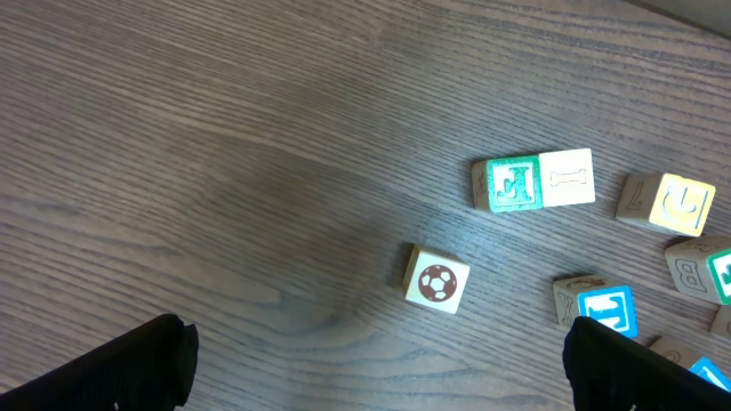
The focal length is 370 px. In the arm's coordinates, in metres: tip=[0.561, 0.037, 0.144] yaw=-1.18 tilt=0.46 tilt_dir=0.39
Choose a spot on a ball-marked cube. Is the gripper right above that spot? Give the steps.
Ball-marked cube: pixel (435, 279)
Going straight down, the gripper lands at: (364, 258)
Gap right in the image ≈ 0.040 m
Gap up in the image ≈ -0.007 m
Image right, in the arm's axes = (cos(yaw), sin(yaw)) = (cos(-1.18), sin(-1.18)) = (0.381, -0.925)
Image up, in the arm's axes = (-sin(yaw), cos(yaw)) = (0.925, 0.381)
Move = gap right × image right + gap up × image up = 0.040 × (0.381, -0.925) + (-0.007) × (0.925, 0.381) = (0.009, -0.040) m
Target = tip + move = (0.561, 0.037) + (0.009, -0.040) = (0.570, -0.003) m
Length of the move = √(0.009² + (-0.040)²) = 0.041 m
Lined up (within 0.02 m)? 0.041 ≥ 0.02, so no
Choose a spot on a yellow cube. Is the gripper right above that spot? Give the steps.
Yellow cube: pixel (666, 200)
Going straight down, the gripper lands at: (364, 258)
Gap right in the image ≈ 0.171 m
Gap up in the image ≈ 0.039 m
Image right, in the arm's axes = (cos(yaw), sin(yaw)) = (cos(-1.18), sin(-1.18)) = (0.381, -0.925)
Image up, in the arm's axes = (-sin(yaw), cos(yaw)) = (0.925, 0.381)
Move = gap right × image right + gap up × image up = 0.171 × (0.381, -0.925) + 0.039 × (0.925, 0.381) = (0.101, -0.143) m
Target = tip + move = (0.561, 0.037) + (0.101, -0.143) = (0.662, -0.106) m
Length of the move = √(0.101² + (-0.143)²) = 0.175 m
Lined up (within 0.02 m)? 0.175 ≥ 0.02, so no
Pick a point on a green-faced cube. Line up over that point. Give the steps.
Green-faced cube: pixel (506, 177)
Going straight down, the gripper lands at: (364, 258)
Gap right in the image ≈ 0.079 m
Gap up in the image ≈ 0.051 m
Image right, in the arm's axes = (cos(yaw), sin(yaw)) = (cos(-1.18), sin(-1.18)) = (0.381, -0.925)
Image up, in the arm's axes = (-sin(yaw), cos(yaw)) = (0.925, 0.381)
Move = gap right × image right + gap up × image up = 0.079 × (0.381, -0.925) + 0.051 × (0.925, 0.381) = (0.077, -0.054) m
Target = tip + move = (0.561, 0.037) + (0.077, -0.054) = (0.638, -0.017) m
Length of the move = √(0.077² + (-0.054)²) = 0.094 m
Lined up to begin with (within 0.02 m)? 0.094 ≥ 0.02, so no
